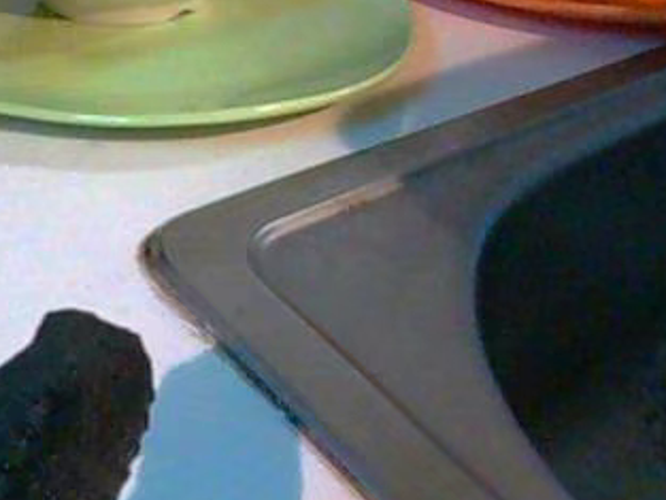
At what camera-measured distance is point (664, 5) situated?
0.373m

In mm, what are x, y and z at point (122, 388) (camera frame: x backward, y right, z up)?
(-93, -23, -15)

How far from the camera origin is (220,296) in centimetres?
21.2

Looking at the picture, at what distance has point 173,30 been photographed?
315mm

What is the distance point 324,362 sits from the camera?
0.197 meters

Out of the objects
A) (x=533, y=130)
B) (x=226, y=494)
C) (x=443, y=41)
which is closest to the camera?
(x=226, y=494)

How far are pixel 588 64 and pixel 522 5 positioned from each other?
0.040m

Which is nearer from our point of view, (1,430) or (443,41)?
(1,430)

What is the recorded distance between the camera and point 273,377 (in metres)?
0.192

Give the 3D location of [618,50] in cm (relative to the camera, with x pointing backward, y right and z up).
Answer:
(-34.6, 11.5, 8.1)

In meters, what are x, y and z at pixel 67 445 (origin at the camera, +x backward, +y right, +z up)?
(-0.079, -0.025, -0.018)

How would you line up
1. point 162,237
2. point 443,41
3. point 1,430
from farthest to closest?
point 443,41
point 162,237
point 1,430

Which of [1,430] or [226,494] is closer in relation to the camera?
[1,430]

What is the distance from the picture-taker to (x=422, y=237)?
0.239 m

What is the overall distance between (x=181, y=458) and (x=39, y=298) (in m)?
0.062

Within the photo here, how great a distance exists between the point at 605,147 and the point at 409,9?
0.322 ft

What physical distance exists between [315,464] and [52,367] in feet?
0.325

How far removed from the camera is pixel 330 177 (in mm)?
257

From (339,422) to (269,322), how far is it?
0.115 feet

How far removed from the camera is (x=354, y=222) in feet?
0.795

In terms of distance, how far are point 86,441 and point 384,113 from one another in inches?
8.82

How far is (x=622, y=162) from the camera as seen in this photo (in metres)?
0.307

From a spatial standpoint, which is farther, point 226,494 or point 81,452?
point 226,494
